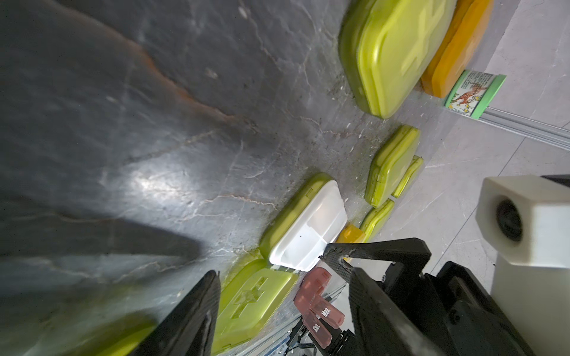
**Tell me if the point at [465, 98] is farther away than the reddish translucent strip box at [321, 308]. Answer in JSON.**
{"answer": true}

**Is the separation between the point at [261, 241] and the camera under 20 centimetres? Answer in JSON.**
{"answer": true}

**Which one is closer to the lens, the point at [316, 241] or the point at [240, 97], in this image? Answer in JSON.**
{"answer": "point at [240, 97]"}

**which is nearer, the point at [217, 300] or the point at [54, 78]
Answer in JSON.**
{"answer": "point at [54, 78]"}

